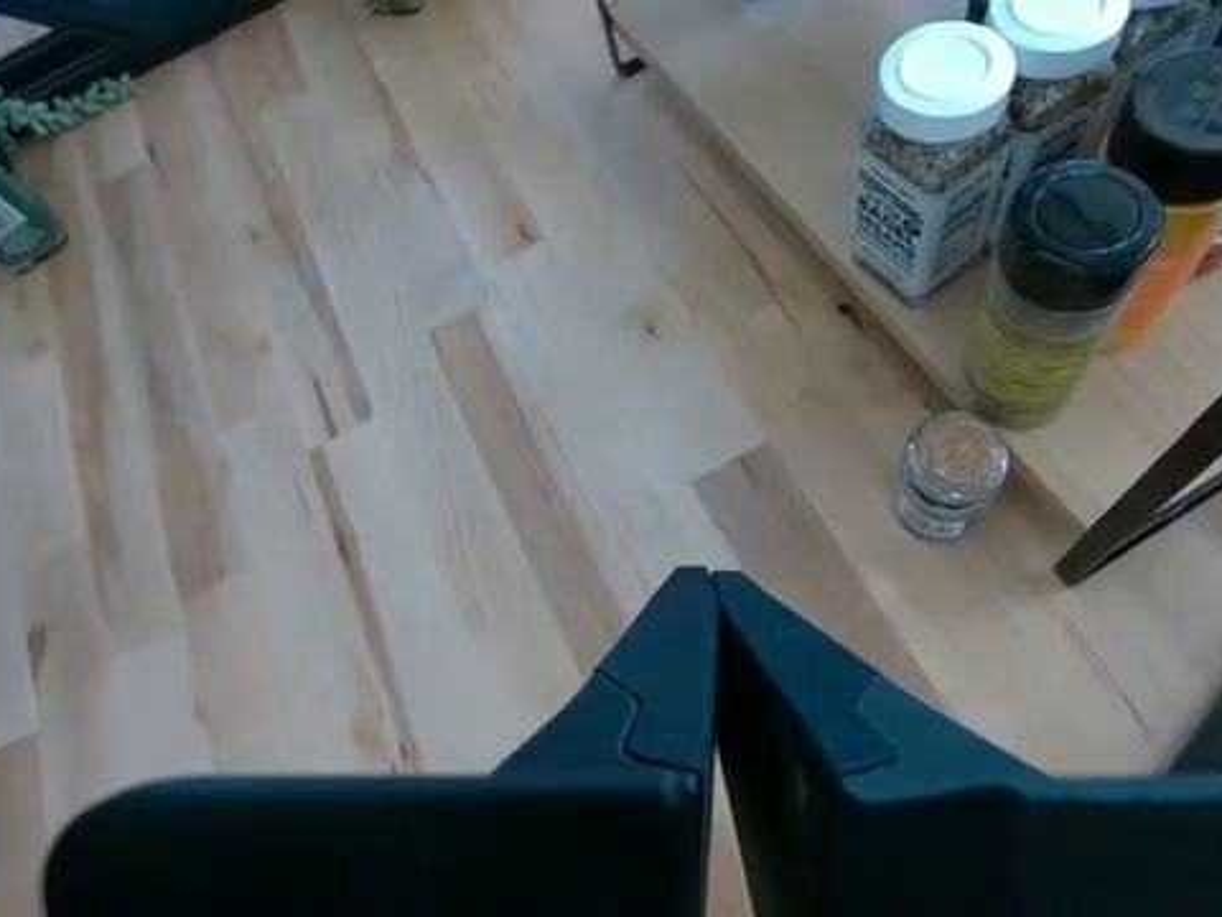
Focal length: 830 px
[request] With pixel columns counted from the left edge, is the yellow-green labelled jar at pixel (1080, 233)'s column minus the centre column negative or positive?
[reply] Positive.
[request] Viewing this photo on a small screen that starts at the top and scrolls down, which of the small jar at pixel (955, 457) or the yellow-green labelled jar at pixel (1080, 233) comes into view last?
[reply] The small jar.
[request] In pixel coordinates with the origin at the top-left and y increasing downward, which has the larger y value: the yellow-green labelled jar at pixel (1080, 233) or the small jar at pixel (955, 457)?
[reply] The small jar.
